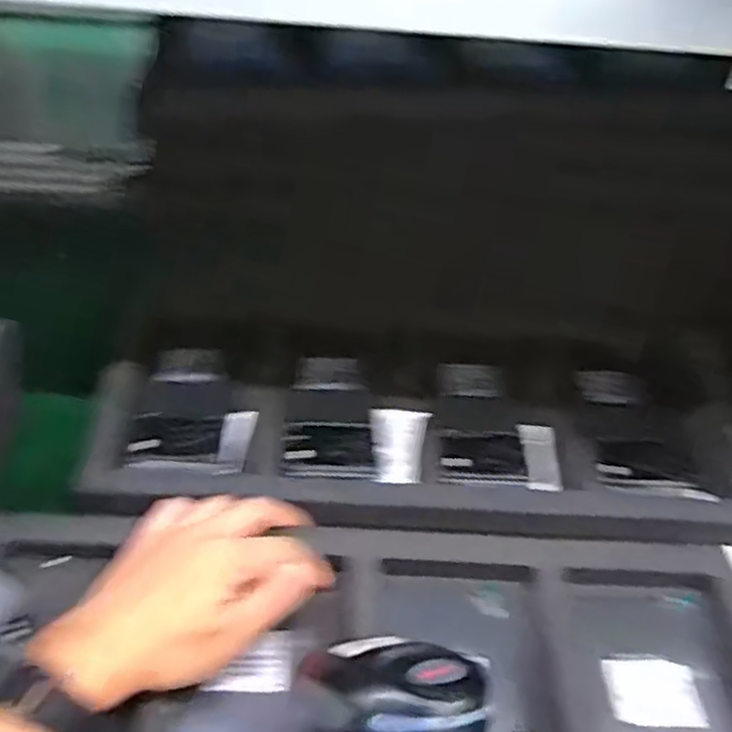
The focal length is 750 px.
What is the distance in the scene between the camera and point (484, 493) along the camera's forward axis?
54.3 cm

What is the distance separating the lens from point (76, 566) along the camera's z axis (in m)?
0.477

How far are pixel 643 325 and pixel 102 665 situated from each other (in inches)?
25.30

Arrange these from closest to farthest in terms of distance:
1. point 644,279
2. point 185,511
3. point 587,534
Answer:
point 185,511 < point 587,534 < point 644,279

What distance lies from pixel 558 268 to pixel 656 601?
441 mm

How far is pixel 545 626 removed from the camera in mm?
460

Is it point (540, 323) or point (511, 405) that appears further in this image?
point (540, 323)

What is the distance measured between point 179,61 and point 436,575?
39.3 cm

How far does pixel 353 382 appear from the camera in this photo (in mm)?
600

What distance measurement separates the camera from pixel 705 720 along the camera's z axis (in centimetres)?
43.5

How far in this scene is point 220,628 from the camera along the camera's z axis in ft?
1.260

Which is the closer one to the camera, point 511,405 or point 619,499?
point 619,499

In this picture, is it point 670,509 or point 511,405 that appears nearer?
point 670,509

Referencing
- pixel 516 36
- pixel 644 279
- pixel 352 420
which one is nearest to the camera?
pixel 516 36

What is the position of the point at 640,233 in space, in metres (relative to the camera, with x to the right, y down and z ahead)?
(0.280, -0.134, 0.812)

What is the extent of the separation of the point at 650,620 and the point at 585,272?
1.459 feet

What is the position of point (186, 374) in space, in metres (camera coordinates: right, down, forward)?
(-0.141, 0.007, 0.576)

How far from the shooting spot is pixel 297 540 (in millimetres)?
456

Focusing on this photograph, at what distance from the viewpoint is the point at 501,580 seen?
1.542 ft

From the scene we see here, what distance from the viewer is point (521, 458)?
1.874 ft

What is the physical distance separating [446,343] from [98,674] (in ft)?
1.288

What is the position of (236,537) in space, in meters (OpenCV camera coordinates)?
(-0.077, 0.102, 0.433)

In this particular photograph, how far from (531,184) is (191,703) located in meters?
0.642
